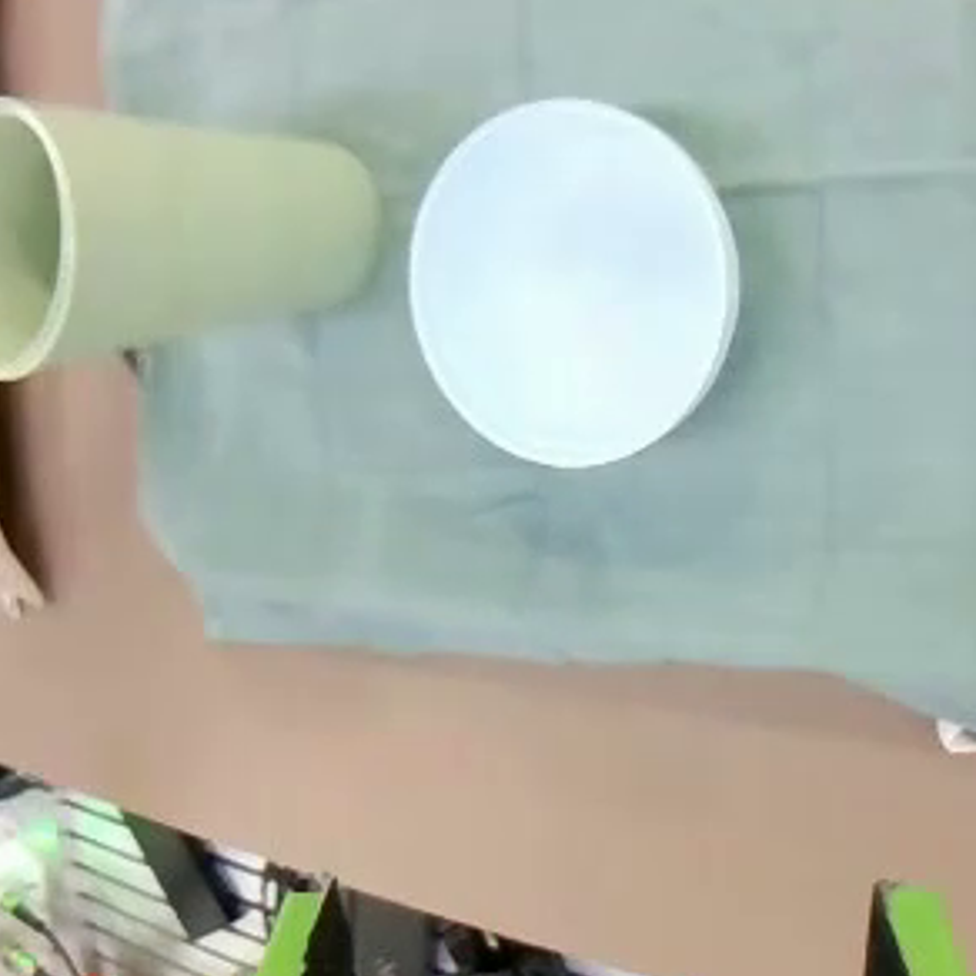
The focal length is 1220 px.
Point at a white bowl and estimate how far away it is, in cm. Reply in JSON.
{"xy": [573, 272], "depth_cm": 38.0}
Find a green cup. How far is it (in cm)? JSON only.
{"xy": [85, 228], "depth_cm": 32.0}
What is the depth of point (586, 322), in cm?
38.1
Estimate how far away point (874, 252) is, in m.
0.367
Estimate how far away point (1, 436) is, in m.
0.630
